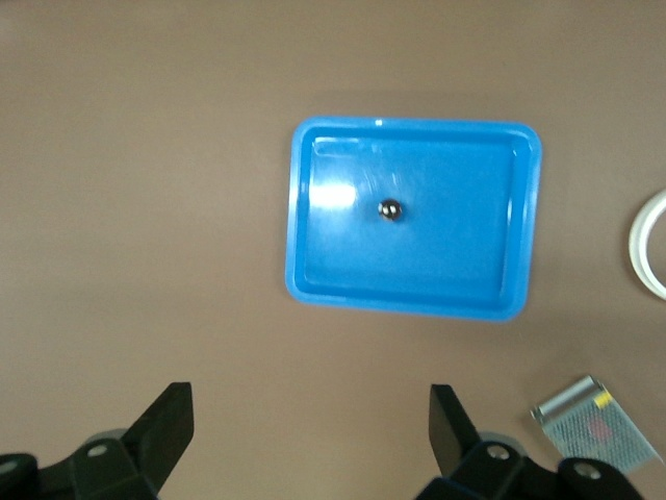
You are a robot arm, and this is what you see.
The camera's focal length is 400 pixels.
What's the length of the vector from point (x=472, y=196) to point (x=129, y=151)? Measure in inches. approximately 20.7 in
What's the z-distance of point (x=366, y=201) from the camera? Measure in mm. approximately 585 mm
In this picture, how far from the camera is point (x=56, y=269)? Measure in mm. approximately 662 mm
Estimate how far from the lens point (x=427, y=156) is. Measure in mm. approximately 568 mm
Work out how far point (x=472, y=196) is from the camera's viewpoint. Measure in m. approximately 0.565 m
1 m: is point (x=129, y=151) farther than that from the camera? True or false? false
